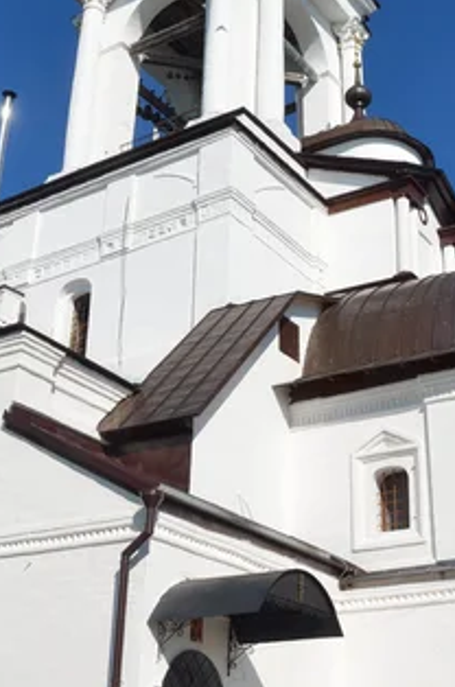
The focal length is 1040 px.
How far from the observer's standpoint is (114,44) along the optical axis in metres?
24.3

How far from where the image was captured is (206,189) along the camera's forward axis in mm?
18853

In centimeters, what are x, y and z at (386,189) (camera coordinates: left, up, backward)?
(-313, 305, -2041)

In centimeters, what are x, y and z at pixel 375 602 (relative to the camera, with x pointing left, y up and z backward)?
(-208, -363, -1472)

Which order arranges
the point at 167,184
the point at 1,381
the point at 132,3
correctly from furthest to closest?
1. the point at 132,3
2. the point at 167,184
3. the point at 1,381

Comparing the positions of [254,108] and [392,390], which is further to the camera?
[254,108]

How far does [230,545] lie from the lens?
41.9ft

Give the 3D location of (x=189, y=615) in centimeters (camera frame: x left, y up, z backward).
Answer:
(40, -284, -1103)

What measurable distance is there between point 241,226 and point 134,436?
551 cm

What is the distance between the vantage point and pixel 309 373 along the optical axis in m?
17.2

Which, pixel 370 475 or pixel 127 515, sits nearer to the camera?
pixel 127 515

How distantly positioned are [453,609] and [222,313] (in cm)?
608

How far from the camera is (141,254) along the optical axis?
63.3 ft

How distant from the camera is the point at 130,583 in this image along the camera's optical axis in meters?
11.3

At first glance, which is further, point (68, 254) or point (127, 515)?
point (68, 254)

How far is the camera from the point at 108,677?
1105 centimetres

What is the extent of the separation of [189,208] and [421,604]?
8305 millimetres

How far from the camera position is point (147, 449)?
561 inches

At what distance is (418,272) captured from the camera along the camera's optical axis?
20.4 meters

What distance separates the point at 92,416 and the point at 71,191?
7.16 metres

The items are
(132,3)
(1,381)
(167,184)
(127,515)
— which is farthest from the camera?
(132,3)

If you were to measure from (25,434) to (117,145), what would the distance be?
11.1 metres

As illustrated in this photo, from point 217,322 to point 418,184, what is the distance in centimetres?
618
